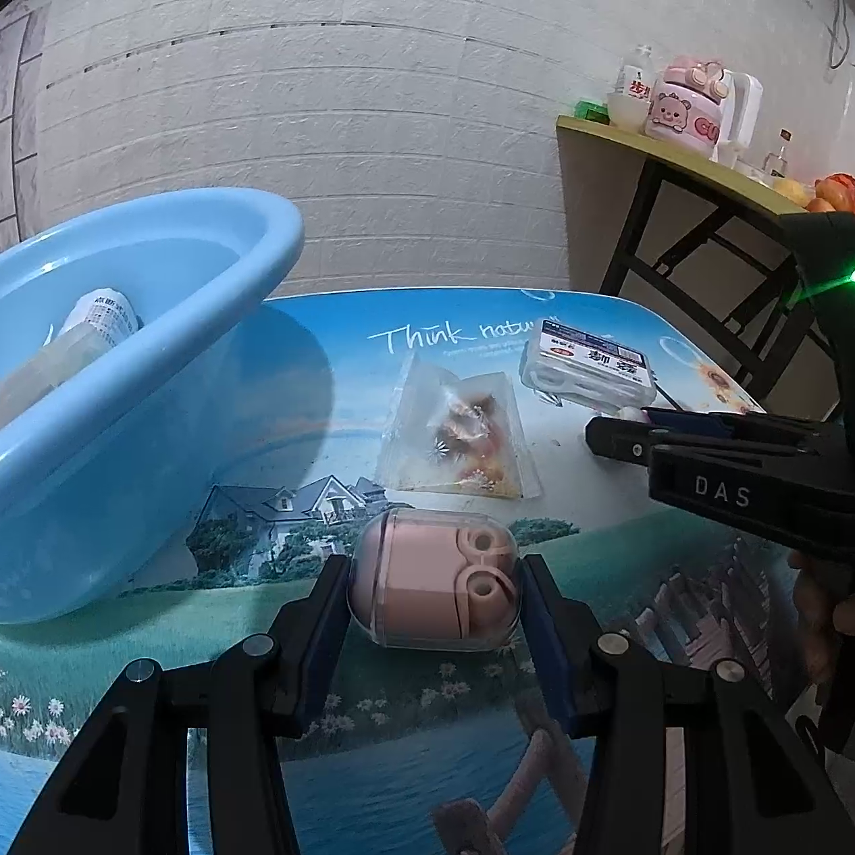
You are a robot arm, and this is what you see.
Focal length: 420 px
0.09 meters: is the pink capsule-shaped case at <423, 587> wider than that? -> No.
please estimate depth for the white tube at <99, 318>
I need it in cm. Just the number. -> 15.3
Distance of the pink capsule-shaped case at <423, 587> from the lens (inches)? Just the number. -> 4.0
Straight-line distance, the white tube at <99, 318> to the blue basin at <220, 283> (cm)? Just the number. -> 15.3
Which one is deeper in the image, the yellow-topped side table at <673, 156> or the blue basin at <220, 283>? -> yellow-topped side table
